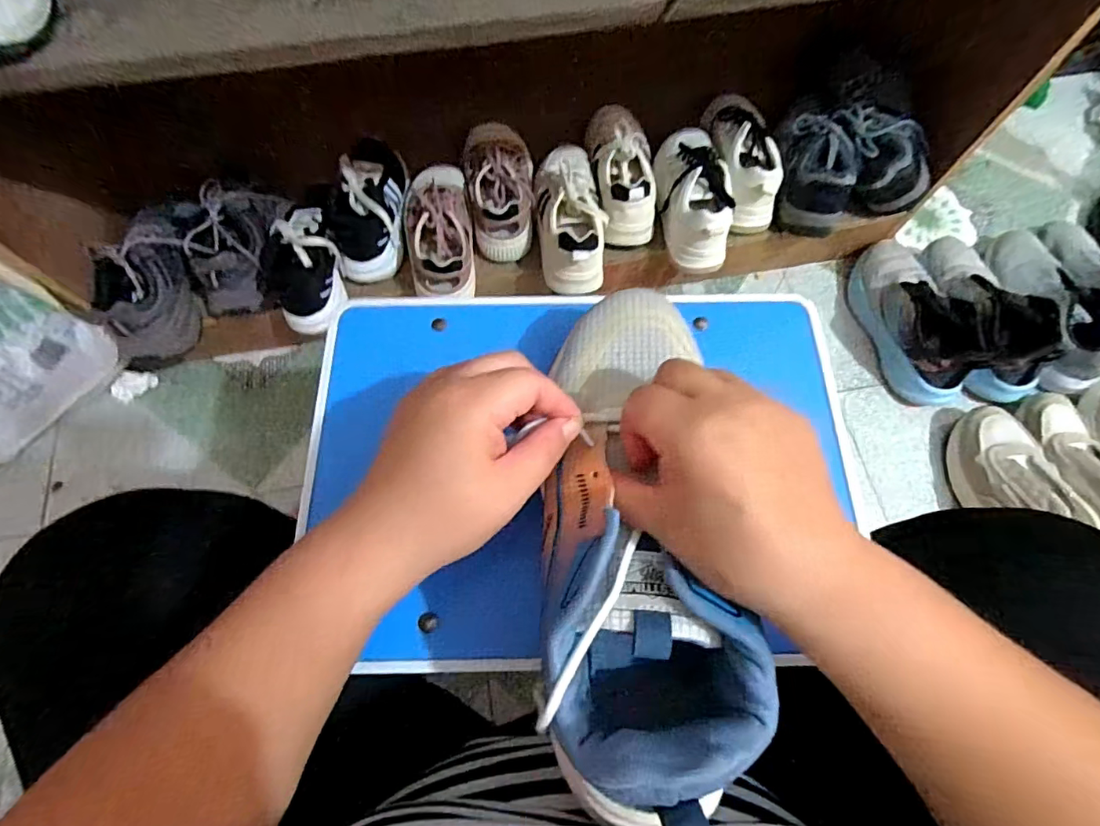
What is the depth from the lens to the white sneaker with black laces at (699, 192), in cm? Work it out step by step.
Edges: (685, 127), (708, 273)
Real span across the view: about 22.2 cm
Apparent span = sqrt((708 - 685)^2 + (273 - 127)^2) = 148 px
Focal length: about 510 px
Distance from the camera = focal length * real span / apparent span = 510 * 22.2 / 148 = 76.5 cm
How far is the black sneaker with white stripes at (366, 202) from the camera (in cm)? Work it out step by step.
Edges: (370, 138), (362, 285)
Real span across the view: about 21.7 cm
Apparent span = sqrt((370 - 362)^2 + (285 - 138)^2) = 147 px
Distance from the camera = focal length * real span / apparent span = 510 * 21.7 / 147 = 75.3 cm
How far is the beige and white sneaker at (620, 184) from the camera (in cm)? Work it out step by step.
Edges: (608, 104), (639, 247)
Real span across the view: about 22.0 cm
Apparent span = sqrt((639 - 608)^2 + (247 - 104)^2) = 146 px
Distance from the camera = focal length * real span / apparent span = 510 * 22.0 / 146 = 76.8 cm
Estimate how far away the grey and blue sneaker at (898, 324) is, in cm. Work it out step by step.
Edges: (869, 247), (946, 406)
Real span across the view: about 28.1 cm
Apparent span = sqrt((946 - 869)^2 + (406 - 247)^2) = 177 px
Distance from the camera = focal length * real span / apparent span = 510 * 28.1 / 177 = 81.0 cm
